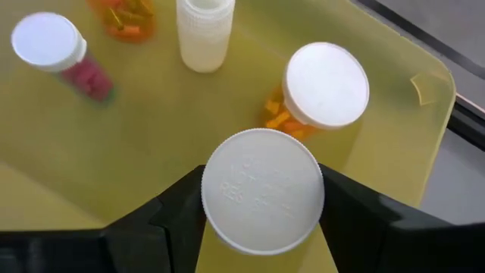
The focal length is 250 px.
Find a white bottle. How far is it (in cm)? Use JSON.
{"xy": [204, 15], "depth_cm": 12.5}
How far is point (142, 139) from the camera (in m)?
0.165
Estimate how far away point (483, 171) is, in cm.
21.2
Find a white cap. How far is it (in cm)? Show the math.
Location: (263, 192)
Edges: (262, 129), (262, 254)
Apparent size = 254 - 129 = 125 px
Physical size: about 4.4 cm
Distance = focal length * physical size / apparent size = 250 * 4.4 / 125 = 8.8 cm
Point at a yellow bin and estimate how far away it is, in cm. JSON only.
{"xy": [93, 156], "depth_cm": 15.7}
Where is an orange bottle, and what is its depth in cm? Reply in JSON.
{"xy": [126, 15], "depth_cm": 16.1}
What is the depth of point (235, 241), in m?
0.083
